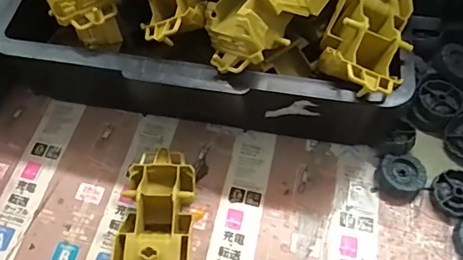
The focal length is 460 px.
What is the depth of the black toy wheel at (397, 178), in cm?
40.2
